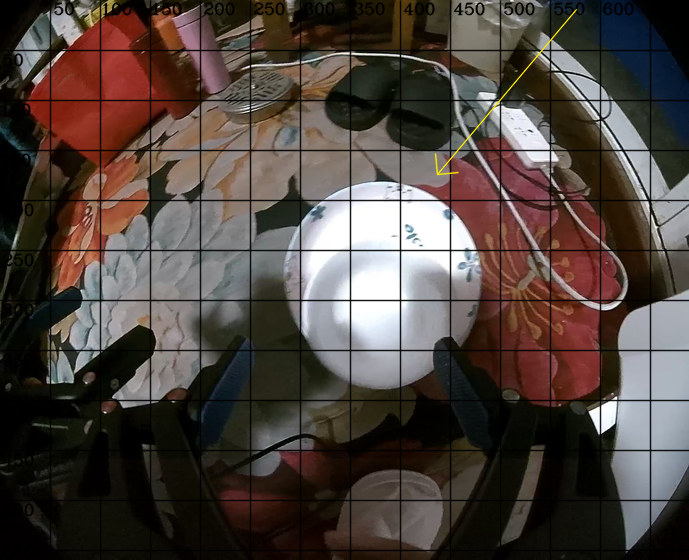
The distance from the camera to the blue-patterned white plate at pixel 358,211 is 10 inches.
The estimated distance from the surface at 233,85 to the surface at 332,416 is 22 inches.
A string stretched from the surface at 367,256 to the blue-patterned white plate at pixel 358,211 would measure 4 inches.
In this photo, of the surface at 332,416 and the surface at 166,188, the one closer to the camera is the surface at 332,416.
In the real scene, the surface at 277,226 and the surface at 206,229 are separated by 4 inches, point to point.
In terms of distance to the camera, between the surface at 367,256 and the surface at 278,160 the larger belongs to the surface at 278,160.
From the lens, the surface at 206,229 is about 13 inches away.
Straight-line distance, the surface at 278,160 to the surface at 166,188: 8 inches.
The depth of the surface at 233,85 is 15 inches.
